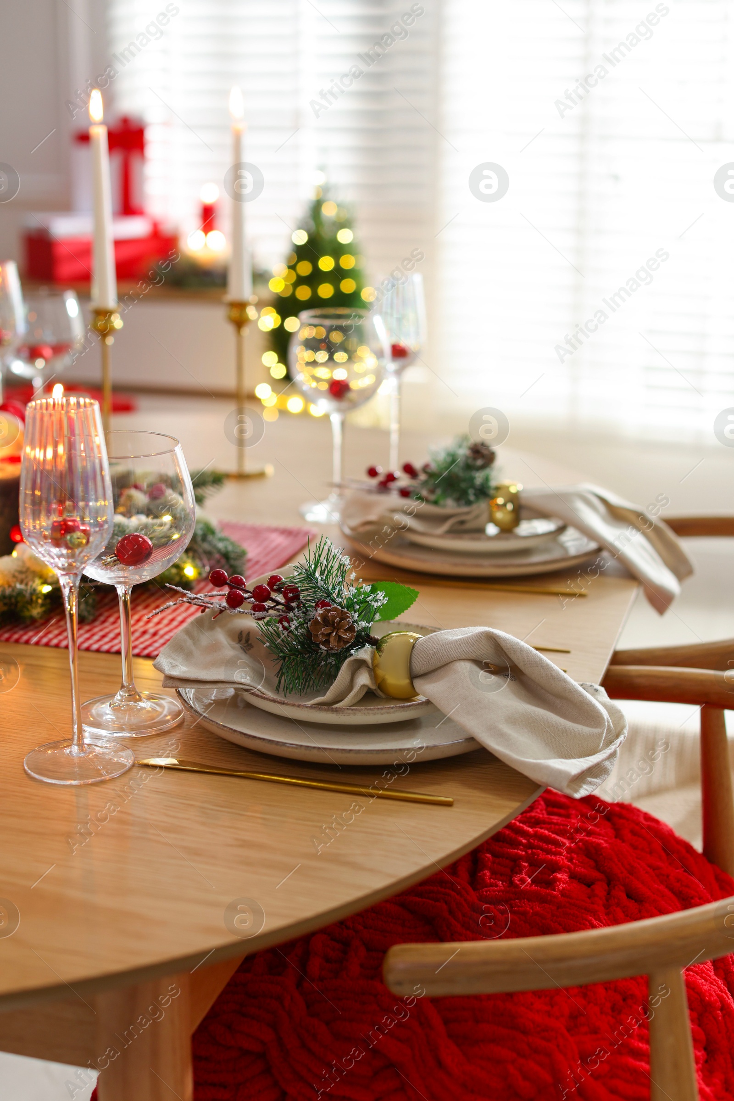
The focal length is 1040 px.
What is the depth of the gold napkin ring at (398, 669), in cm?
79.7
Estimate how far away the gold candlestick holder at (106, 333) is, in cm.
133.9
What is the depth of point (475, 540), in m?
1.213
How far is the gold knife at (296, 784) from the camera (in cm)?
74.7
